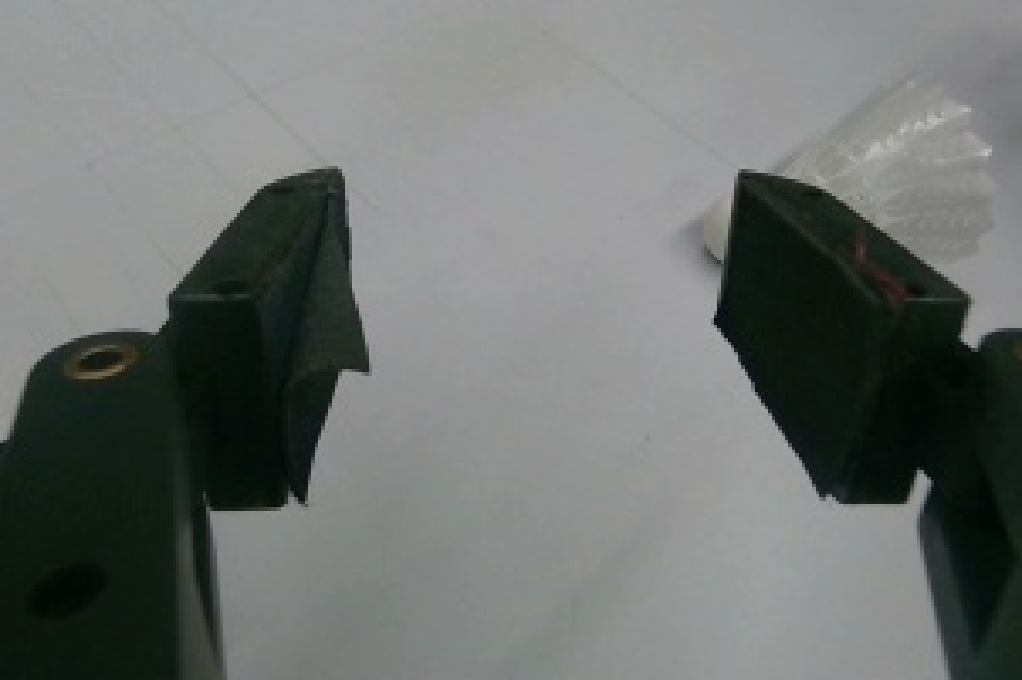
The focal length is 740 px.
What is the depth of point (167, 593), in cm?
5.0
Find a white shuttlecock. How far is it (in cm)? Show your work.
Location: (898, 164)
Opposite edges: (844, 121), (987, 206)
Apparent size = sqrt((987 - 844)^2 + (206 - 121)^2) = 166 px
True size ≈ 4.9 cm
Distance from the camera = focal length * true size / apparent size = 740 * 4.9 / 166 = 21.8 cm
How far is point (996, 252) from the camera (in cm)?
27.1
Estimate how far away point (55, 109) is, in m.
0.25
